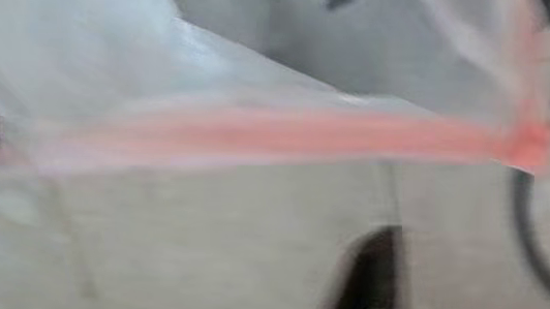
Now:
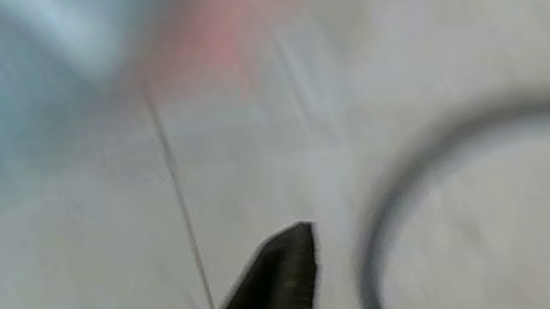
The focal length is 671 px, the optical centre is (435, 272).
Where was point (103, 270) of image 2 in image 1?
[319, 166]
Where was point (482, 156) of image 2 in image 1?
out of view
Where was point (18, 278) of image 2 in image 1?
[258, 167]
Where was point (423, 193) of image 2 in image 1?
out of view
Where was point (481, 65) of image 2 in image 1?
out of view
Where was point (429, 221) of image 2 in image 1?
out of view
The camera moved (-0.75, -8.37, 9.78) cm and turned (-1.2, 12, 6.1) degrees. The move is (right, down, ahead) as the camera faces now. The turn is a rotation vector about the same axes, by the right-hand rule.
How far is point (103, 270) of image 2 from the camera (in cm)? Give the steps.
Same point in image 1: (319, 166)
Lens distortion: small
Without the rotation = (319, 166) rotated by (1.2, -12, -6.1) degrees = (154, 166)
Parallax in y = 166 - 270 = -104 px
Pixels from centre = 166 - 272 = -106 px
Depth = (focal length * move down - pixels from centre * move ahead) / parallax = (671 * (-8.37) - (-106) * 9.78) / (-104) = (-5616.27 - (-1036.68)) / (-104) = -4579.59 / (-104) = 44.0 cm
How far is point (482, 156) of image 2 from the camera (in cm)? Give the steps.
Same point in image 1: out of view, so can't triangulate
Estimated depth: about 44.5 cm
